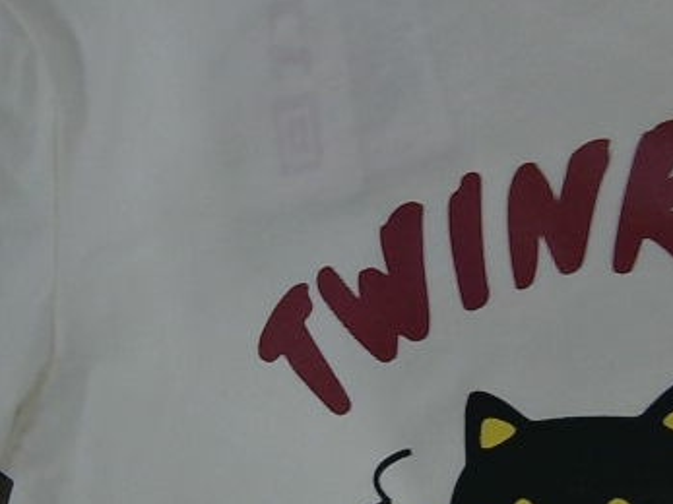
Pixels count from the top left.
Question: What distance is the spot at pixel (609, 204) from the camera at? Report lengths in mm. Roughly is fine.
Answer: 283 millimeters

Question: Could you estimate how far the spot at pixel (435, 328) is from the camera? Report lengths in mm. Roughly is fine.
Answer: 304 millimeters

Question: Estimate the distance between the camera and the spot at pixel (538, 446). Report lengths in mm. Roughly is fine.
Answer: 285 millimeters

Question: Please determine how far apart the spot at pixel (435, 328) and the spot at pixel (538, 446) are. Report lengths in mm. Roughly is fine.
Answer: 52 millimeters

Question: how far away is the spot at pixel (206, 214) from the camera in this shot
Report lengths in mm. Roughly is fine.
Answer: 350 millimeters

Question: How far back from the lens is the spot at pixel (458, 460)? Report lengths in mm. Roughly is fine.
Answer: 296 millimeters

Question: distance from camera to the spot at pixel (396, 487)? Report lengths in mm. Roughly is fine.
Answer: 305 millimeters

Question: How far away does the spot at pixel (627, 464) sit from the point where this was shot? Report lengths in mm. Roughly is fine.
Answer: 272 millimeters

